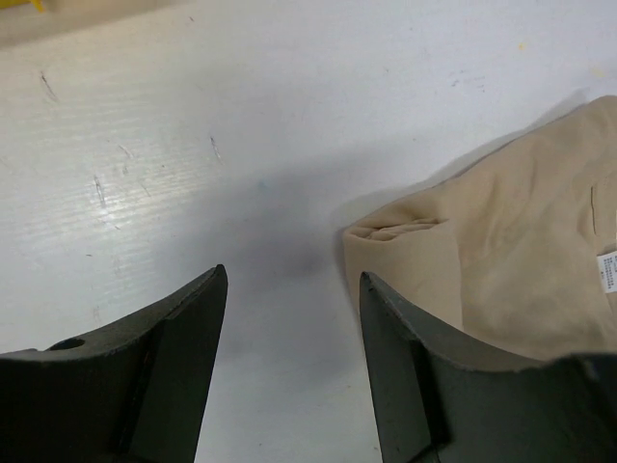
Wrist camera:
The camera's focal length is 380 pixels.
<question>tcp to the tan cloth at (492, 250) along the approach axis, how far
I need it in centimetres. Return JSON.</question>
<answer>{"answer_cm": 7.6}</answer>
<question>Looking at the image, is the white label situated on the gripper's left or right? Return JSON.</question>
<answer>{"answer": "right"}</answer>
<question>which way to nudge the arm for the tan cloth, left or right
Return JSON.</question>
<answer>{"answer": "right"}</answer>
